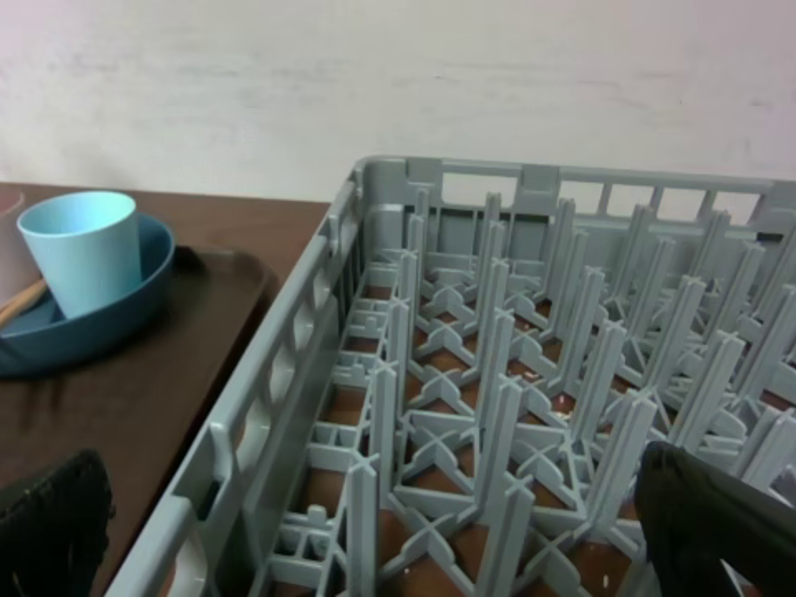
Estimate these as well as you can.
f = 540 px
Compared with the spot now at the image centre, does the light blue cup slip out of the picture later or earlier when the camera turns right? Format: JSON

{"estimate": "earlier"}

In standard image coordinates, is the x value of the blue plate at pixel (45, 340) greater than half the image width? Format: JSON

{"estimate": "no"}

Which side edge, left or right, could the light blue cup reach only after the longer sideways trip? Format: JSON

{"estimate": "right"}

